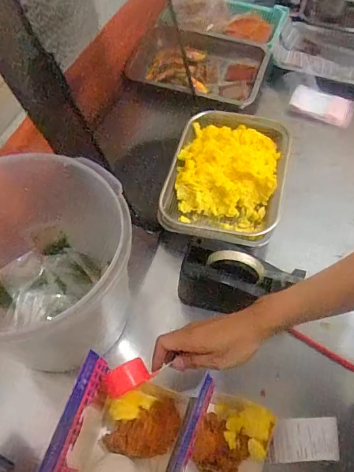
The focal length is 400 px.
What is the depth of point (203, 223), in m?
0.73
